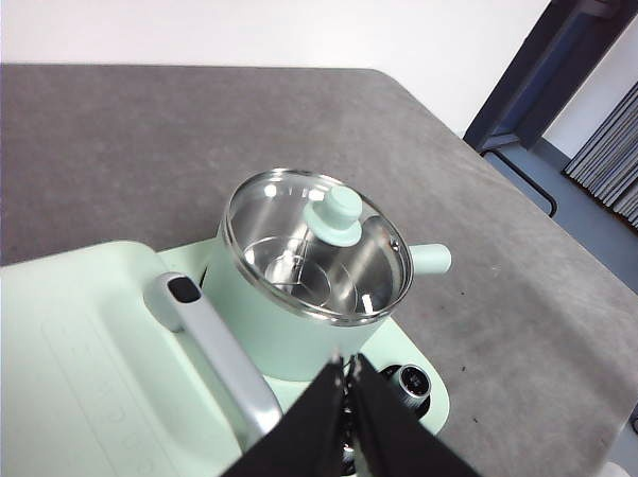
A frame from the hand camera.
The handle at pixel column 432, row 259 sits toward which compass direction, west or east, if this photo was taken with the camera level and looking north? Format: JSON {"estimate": "east"}
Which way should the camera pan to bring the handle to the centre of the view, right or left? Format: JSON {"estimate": "right"}
